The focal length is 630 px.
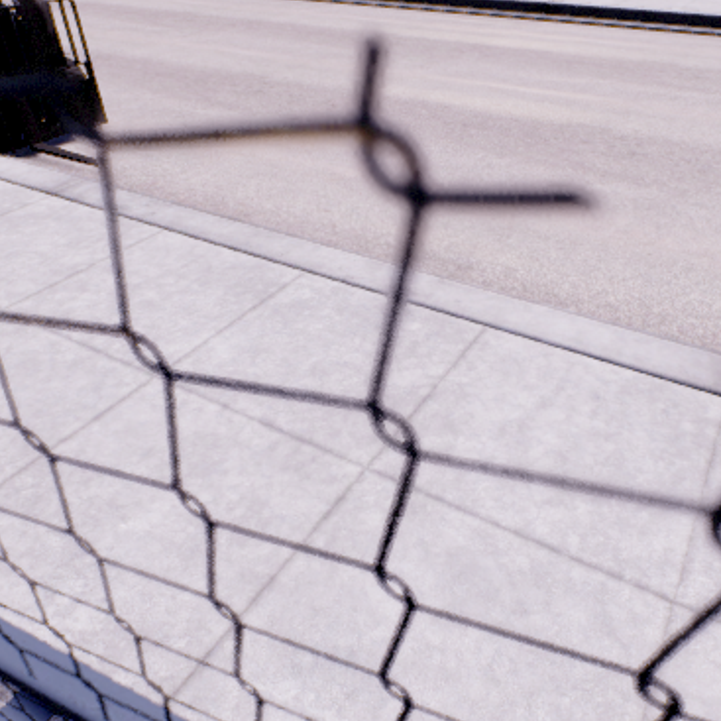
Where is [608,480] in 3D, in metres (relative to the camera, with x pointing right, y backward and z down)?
(1.03, -2.53, 0.50)

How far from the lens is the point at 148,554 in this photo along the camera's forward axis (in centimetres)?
235

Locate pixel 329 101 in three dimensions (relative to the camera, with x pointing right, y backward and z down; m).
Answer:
(-0.38, -8.24, -3.35)

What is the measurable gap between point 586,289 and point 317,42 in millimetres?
9082

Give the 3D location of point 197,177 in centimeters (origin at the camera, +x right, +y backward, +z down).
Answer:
(-154, -616, -174)

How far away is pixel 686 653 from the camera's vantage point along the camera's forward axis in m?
1.94

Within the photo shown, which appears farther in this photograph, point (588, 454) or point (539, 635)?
point (588, 454)

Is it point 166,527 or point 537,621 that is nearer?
point 537,621

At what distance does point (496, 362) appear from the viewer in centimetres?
320

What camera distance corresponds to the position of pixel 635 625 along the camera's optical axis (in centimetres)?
202

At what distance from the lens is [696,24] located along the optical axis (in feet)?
38.2

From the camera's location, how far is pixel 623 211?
5.28 metres

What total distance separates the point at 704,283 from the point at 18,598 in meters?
4.34

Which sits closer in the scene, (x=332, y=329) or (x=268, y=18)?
(x=332, y=329)

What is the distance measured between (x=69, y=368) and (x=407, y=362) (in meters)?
1.73

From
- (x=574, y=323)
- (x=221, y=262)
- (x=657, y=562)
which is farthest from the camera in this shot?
(x=221, y=262)

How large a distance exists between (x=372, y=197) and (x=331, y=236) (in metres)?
0.85

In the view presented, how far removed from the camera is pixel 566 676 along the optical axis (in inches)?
74.8

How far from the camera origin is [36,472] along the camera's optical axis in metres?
2.72

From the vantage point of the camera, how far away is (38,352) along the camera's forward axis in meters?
3.43

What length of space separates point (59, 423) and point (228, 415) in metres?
0.77

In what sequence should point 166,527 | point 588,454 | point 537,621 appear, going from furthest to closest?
1. point 588,454
2. point 166,527
3. point 537,621

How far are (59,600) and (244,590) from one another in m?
0.63
